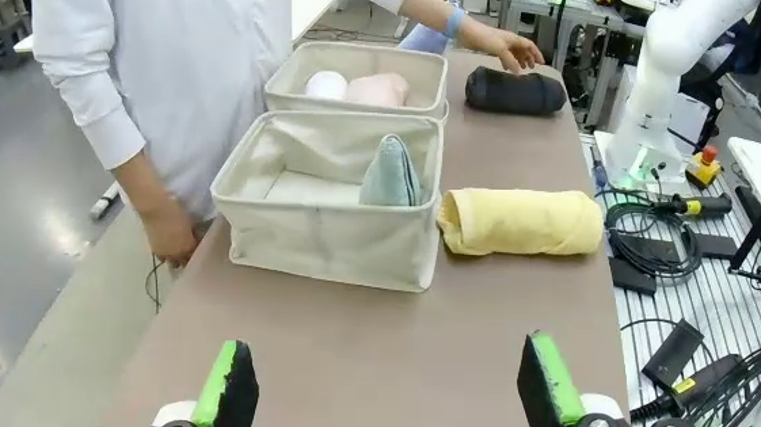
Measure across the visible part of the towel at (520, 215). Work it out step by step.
Actual span ≈ 8.9 cm
Edge pixels: (520, 190), (520, 254)
Apparent span = 254 - 190 = 64 px
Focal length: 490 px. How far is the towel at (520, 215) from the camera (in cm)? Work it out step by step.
Distance = focal length * actual span / apparent span = 490 * 8.9 / 64 = 68.1 cm
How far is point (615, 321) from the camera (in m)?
0.593
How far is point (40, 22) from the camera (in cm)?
51.6
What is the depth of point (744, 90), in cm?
329.7
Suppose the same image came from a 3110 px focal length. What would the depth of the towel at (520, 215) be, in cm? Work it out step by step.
Distance = focal length * actual span / apparent span = 3110 * 8.9 / 64 = 432.5 cm
